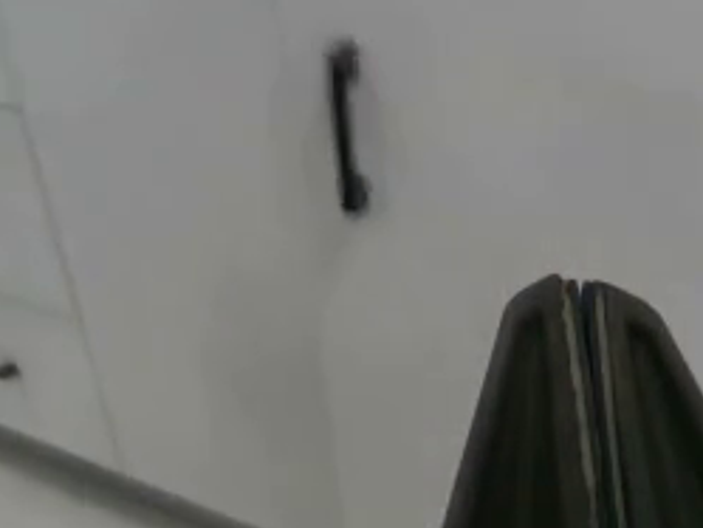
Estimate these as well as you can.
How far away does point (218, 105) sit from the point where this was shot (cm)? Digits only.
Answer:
74.6
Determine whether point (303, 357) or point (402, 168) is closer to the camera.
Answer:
point (402, 168)
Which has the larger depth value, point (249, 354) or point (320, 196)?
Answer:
point (249, 354)
